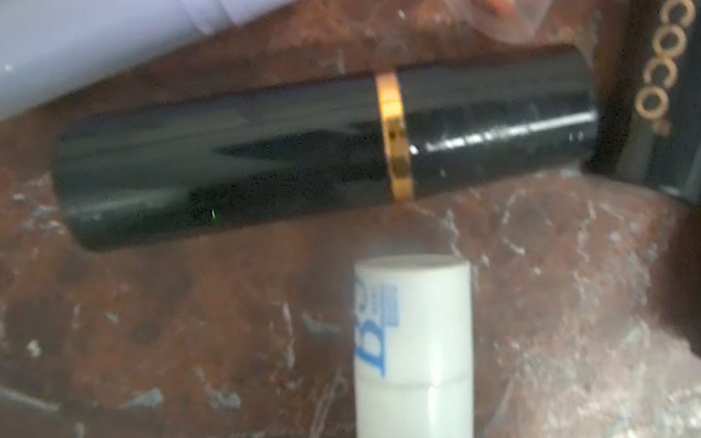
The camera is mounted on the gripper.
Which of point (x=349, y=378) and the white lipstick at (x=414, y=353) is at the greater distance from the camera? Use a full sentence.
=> Between the white lipstick at (x=414, y=353) and point (x=349, y=378), the one that lies farther from the camera is point (x=349, y=378).
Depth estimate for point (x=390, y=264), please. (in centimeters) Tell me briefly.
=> The image puts point (x=390, y=264) at a depth of 8.3 centimeters.
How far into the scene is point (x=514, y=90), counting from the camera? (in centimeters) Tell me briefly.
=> The distance from the camera to point (x=514, y=90) is 7.9 centimeters.
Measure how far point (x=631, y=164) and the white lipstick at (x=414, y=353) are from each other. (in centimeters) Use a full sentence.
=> The actual distance between point (x=631, y=164) and the white lipstick at (x=414, y=353) is close to 4.3 centimeters.
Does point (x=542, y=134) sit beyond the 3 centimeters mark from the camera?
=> yes
